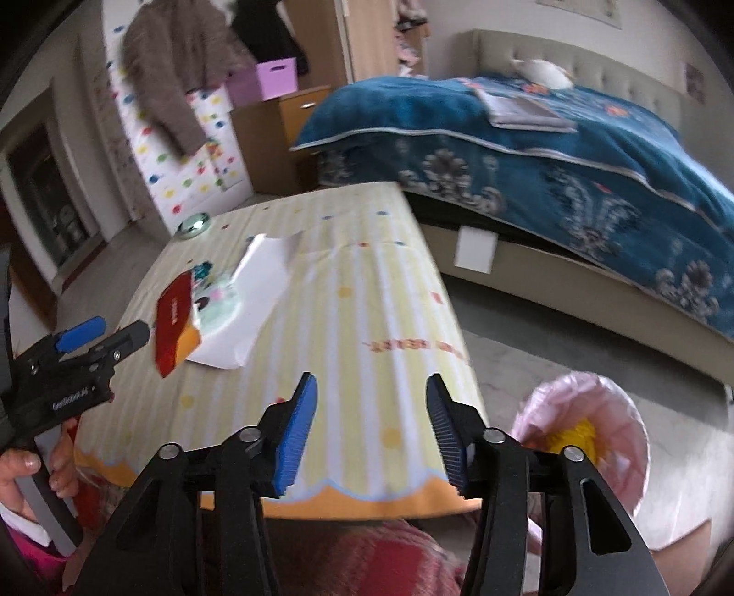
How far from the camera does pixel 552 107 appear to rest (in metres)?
0.377

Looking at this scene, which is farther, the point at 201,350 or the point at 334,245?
the point at 334,245

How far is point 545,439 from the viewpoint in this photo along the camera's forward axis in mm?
393

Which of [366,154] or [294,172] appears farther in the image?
[294,172]

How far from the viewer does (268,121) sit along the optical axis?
1.113m

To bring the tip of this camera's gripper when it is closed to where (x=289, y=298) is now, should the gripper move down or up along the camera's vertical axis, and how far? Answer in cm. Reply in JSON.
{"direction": "up", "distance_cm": 5.0}

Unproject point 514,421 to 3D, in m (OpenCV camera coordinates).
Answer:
(0.183, 0.139, 0.306)

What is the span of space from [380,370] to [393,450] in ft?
0.214

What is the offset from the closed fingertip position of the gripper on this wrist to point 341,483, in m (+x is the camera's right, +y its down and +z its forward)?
(-0.020, 0.076, 0.031)

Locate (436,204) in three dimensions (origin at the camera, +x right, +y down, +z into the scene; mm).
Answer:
(138, -223, 551)

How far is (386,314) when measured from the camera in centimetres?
25.5

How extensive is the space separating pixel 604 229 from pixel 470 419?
0.507 meters

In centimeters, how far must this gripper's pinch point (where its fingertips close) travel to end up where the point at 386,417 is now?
7.3

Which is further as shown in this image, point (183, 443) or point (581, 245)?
point (581, 245)

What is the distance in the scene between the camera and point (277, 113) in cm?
106.2

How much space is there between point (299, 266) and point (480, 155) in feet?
1.177

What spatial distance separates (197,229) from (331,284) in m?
0.323

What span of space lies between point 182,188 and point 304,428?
5.189ft

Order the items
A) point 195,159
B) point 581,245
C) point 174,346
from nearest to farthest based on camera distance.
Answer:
point 174,346, point 581,245, point 195,159

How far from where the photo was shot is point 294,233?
37.3cm

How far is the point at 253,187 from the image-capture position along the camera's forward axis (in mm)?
1534

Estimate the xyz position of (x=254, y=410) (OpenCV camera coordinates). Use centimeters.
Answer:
(-9.2, 7.8, 20.1)

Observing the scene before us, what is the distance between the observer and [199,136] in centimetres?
96.5

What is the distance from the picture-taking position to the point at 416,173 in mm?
512

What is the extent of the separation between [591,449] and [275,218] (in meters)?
0.641

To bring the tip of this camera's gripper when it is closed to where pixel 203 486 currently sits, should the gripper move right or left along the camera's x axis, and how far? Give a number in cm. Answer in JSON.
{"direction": "left", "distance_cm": 4.9}

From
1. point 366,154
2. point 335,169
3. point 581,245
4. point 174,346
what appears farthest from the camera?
point 335,169
